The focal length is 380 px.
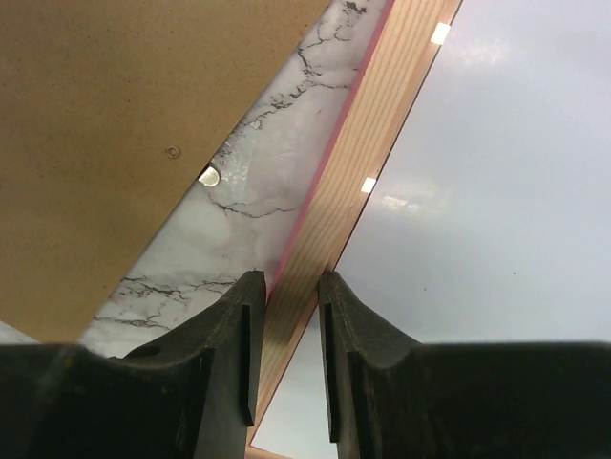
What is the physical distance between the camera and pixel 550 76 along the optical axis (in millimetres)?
130

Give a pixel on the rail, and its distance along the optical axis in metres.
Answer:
(293,277), 0.144 metres

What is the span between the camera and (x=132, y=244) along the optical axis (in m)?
0.155

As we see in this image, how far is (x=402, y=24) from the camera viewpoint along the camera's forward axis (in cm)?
11.6

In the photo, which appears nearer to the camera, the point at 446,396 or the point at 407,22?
the point at 446,396

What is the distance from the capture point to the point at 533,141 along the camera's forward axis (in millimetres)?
139

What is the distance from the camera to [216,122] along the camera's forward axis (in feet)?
0.441

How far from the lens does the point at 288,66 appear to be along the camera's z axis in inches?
5.12

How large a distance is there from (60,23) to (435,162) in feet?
0.459

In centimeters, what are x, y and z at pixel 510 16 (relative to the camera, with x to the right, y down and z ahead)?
(6.7, -7.1, 12.3)

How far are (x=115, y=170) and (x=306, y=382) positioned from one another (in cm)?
13.1

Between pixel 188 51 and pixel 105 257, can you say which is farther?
pixel 105 257

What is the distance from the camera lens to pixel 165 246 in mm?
159

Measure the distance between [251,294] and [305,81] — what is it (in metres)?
0.076

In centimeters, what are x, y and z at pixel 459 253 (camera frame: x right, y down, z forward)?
(6.4, 0.9, 15.8)

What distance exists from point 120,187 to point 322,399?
139 millimetres

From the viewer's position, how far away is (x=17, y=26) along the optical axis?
4.93 inches

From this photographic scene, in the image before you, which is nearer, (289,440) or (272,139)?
(272,139)
